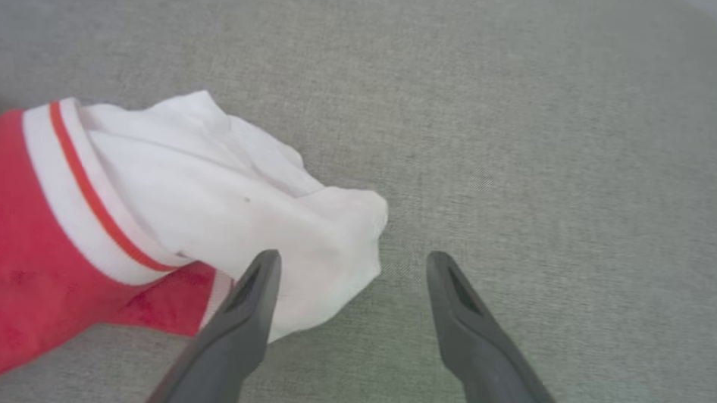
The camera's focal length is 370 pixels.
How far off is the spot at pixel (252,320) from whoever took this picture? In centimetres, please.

8.1 centimetres

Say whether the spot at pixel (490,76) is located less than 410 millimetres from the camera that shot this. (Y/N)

Y

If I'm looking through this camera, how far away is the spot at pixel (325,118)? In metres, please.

0.186 metres

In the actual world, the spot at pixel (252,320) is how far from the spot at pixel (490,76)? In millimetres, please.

192 millimetres

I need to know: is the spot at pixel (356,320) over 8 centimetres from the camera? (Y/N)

Y

